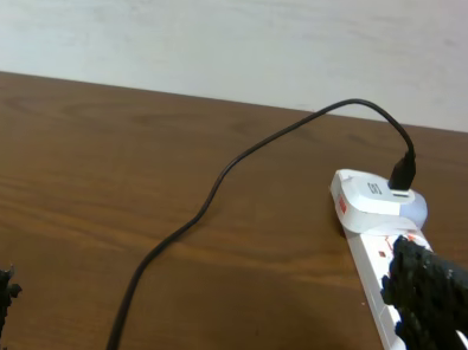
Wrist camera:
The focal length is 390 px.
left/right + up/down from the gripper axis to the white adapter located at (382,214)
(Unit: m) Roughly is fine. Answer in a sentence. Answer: The in-plane displacement from the gripper axis to the white adapter located at (382,214) amounts to 0.16 m right and 0.11 m down.
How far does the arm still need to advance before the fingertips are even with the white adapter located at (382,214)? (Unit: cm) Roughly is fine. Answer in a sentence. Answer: The fingertips would draw even with the white adapter located at (382,214) after a forward move of 20 cm.
